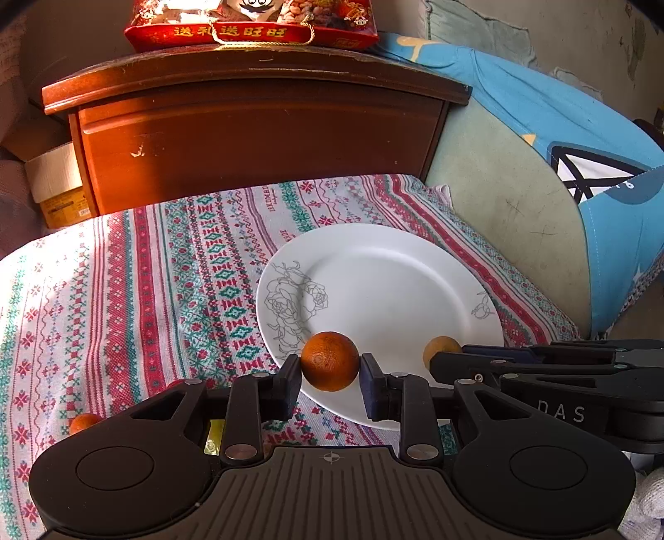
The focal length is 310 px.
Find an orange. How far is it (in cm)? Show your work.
Pixel: (330, 359)
Opposite edges: (330, 331), (330, 391)
Apparent size = 391 - 331 = 60 px
Real size ~ 2.8 cm
Distance from the camera = focal length * real size / apparent size = 310 * 2.8 / 60 = 14.5 cm
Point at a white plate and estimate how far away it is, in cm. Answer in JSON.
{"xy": [379, 285], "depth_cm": 26.5}
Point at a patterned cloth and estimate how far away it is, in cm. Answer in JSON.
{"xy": [116, 306], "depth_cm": 20.5}
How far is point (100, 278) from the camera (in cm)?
21.8
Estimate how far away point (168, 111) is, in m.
0.229
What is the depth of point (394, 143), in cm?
36.6
